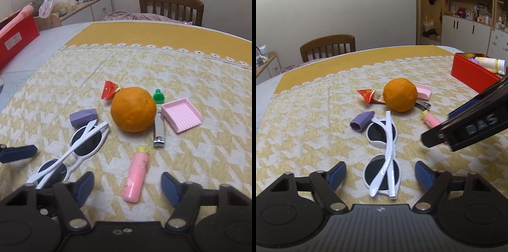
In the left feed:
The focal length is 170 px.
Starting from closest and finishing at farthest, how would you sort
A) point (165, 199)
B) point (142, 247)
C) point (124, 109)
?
point (142, 247), point (165, 199), point (124, 109)

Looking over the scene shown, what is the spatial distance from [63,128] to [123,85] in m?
0.117

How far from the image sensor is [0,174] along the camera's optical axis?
0.636ft

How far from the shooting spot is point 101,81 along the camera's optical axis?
283 millimetres

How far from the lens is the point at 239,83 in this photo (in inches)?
9.68

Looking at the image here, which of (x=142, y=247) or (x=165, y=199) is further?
(x=165, y=199)

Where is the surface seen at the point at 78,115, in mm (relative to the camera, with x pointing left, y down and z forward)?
(62, -14, 217)

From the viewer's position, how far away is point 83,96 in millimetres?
265

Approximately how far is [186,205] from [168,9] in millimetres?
1155

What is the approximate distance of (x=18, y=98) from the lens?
29.7 centimetres

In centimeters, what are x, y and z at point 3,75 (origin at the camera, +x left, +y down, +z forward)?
(38.3, -16.3, 40.5)

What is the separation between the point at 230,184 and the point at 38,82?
38.2cm

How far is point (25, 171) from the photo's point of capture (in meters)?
0.193

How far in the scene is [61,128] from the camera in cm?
23.0

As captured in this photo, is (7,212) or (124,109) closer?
(7,212)

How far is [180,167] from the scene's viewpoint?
175 mm

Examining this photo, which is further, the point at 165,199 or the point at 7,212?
the point at 165,199

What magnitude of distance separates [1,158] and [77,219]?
6.26 inches

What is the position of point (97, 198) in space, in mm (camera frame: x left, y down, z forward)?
(31, 77, 165)

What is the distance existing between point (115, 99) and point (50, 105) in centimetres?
13.9

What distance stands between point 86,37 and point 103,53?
0.470ft

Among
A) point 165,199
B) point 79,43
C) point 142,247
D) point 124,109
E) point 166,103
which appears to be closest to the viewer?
point 142,247

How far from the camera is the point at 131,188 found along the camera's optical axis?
0.509 ft
